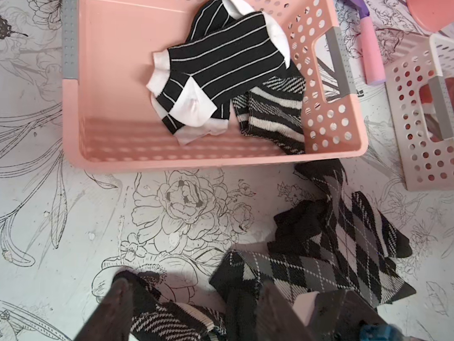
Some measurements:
(1) Moving the white basket at [435, 165] the greatest distance sideways to touch a side border, which border, right or left, would it touch?
Solution: left
(2) Suppose the arm on whichever side of the frame is closer handles the white basket at [435, 165]. Is that the right-side arm?
Solution: yes
